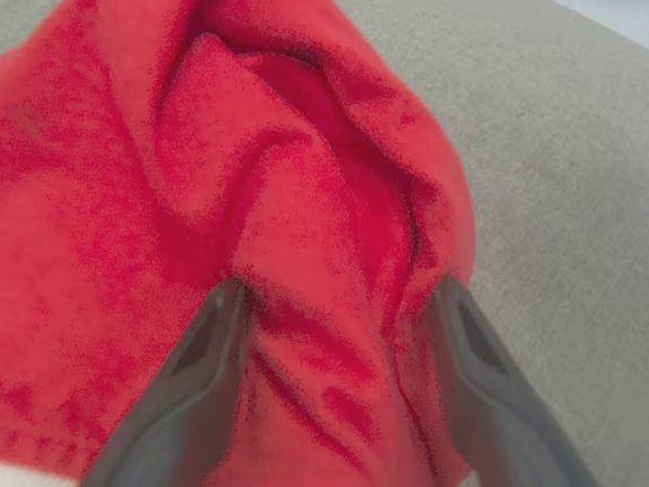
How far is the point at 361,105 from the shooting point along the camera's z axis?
0.362ft

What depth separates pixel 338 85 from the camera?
0.111 metres

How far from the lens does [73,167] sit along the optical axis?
11.3cm

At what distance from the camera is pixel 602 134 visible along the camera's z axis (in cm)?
29.7

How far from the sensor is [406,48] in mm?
309

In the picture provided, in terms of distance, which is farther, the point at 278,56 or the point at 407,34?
the point at 407,34

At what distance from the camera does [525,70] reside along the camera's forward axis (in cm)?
32.3

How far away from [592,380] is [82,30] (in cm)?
18.5

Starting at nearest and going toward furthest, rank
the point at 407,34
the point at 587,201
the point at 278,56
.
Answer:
the point at 278,56 < the point at 587,201 < the point at 407,34

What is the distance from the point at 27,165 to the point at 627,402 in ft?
0.633

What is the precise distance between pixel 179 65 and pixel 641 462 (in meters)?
0.178

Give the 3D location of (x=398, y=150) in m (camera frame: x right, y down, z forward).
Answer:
(0.014, -0.018, 0.109)

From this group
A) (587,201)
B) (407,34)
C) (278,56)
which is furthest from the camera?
(407,34)

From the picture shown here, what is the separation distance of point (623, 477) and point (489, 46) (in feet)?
0.840

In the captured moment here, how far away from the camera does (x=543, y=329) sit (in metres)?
0.198

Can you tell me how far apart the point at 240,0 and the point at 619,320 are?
184mm

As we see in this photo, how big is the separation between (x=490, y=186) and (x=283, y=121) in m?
0.153

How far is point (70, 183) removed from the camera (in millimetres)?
114

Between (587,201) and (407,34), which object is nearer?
(587,201)

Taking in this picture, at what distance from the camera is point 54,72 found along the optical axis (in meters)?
0.109

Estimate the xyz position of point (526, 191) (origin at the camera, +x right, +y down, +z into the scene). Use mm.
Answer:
(90, -23, 245)

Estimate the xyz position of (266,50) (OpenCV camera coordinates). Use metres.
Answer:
(-0.012, -0.039, 0.113)
